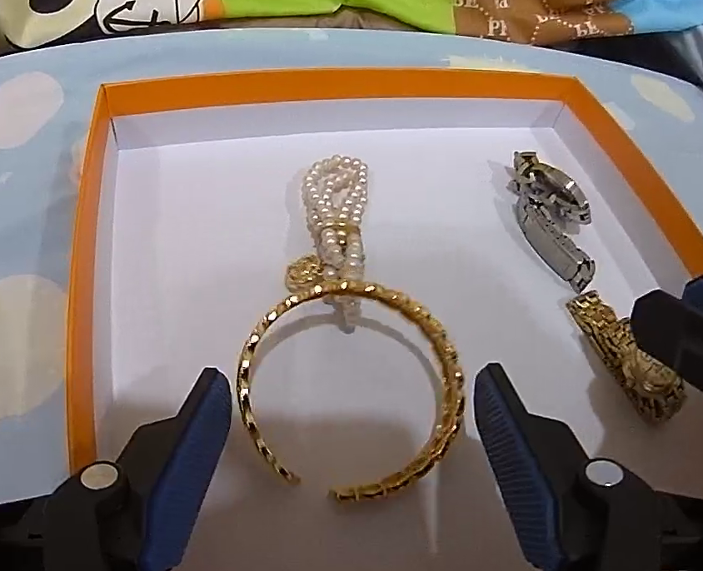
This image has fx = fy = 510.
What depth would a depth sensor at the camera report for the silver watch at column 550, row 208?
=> Maybe 182 mm.
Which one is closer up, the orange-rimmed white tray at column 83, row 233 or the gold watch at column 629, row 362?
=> Should be the orange-rimmed white tray.
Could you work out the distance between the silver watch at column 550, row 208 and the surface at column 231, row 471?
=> Best guess: 143 mm.
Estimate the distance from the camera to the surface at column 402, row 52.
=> Around 246 mm.
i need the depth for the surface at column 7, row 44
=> Close to 216 mm.
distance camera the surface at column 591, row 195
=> About 205 mm.
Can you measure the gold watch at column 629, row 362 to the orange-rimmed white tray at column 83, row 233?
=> Looks like 170 mm.
